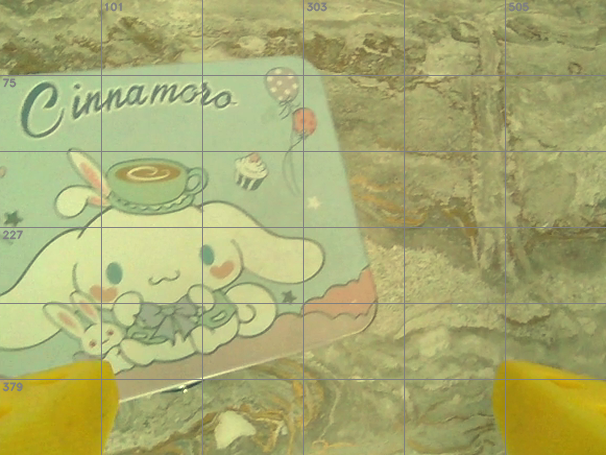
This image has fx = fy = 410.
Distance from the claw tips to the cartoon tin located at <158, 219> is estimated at 9.5cm.
